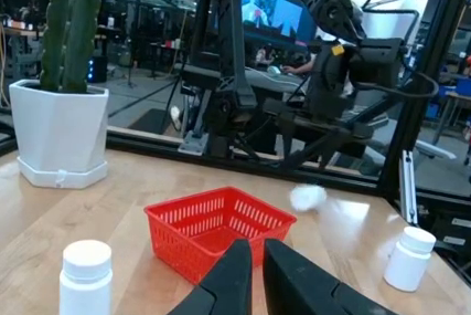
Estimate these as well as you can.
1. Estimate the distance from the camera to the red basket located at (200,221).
About 46.8 centimetres
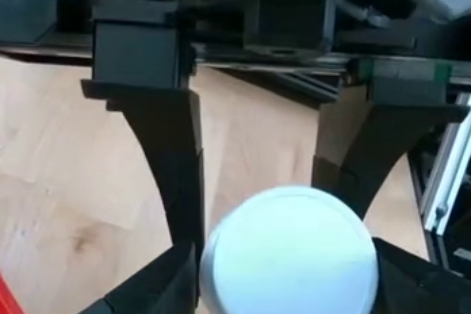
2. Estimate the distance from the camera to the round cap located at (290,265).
About 9.6 centimetres
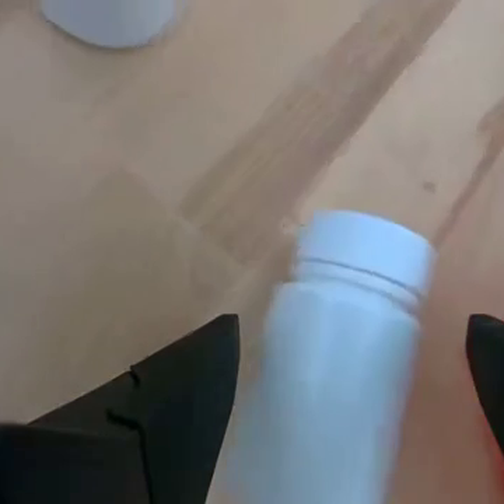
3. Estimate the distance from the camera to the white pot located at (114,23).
About 13.1 centimetres
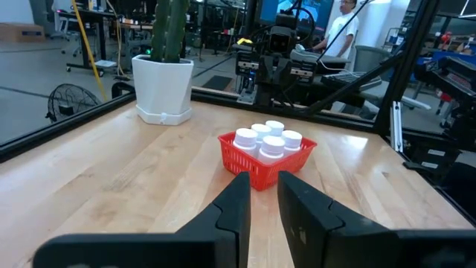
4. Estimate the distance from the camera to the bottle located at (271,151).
About 37.8 centimetres
